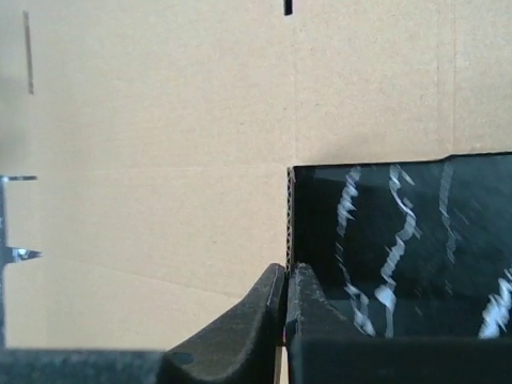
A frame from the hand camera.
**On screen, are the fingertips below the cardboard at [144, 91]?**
Yep.

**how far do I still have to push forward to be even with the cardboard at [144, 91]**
The cardboard at [144, 91] is 13.9cm ahead.

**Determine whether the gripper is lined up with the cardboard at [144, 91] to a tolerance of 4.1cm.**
Nope.

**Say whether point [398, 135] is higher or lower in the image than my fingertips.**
Point [398, 135] is higher in the image.

